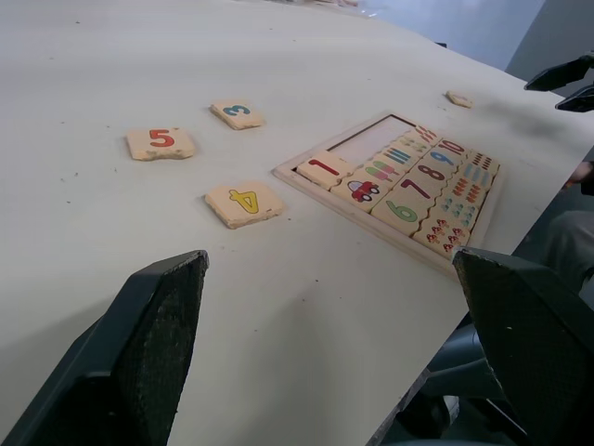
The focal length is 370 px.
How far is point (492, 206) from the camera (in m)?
0.269
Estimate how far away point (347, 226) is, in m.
0.208
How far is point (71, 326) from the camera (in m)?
0.124
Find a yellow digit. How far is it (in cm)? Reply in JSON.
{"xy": [246, 199], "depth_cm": 19.7}
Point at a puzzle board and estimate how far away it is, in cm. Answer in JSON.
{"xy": [423, 190], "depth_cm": 25.4}
